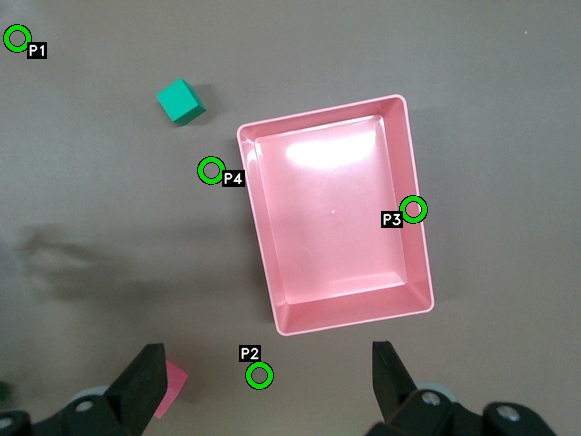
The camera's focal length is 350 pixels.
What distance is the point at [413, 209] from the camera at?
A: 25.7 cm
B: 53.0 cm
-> B: 53.0 cm
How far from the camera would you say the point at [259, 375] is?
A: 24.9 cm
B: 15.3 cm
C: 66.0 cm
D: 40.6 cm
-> C: 66.0 cm
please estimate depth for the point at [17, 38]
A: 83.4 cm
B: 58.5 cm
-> B: 58.5 cm
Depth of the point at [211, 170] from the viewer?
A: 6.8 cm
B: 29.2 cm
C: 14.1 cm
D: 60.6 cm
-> D: 60.6 cm
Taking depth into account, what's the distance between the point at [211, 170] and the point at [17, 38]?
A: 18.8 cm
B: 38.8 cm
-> B: 38.8 cm
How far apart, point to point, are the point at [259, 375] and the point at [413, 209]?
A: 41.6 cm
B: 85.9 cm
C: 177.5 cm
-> A: 41.6 cm
